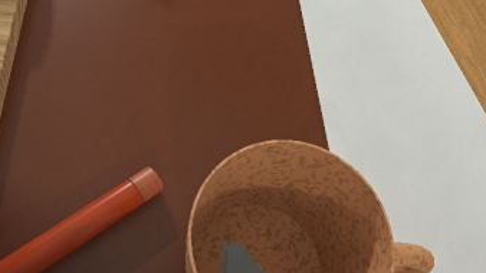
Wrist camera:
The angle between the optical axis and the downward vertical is 28 deg.
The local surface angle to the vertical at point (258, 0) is 90 deg.
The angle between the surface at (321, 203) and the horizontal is 86 deg.
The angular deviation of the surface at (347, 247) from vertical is 4 deg.
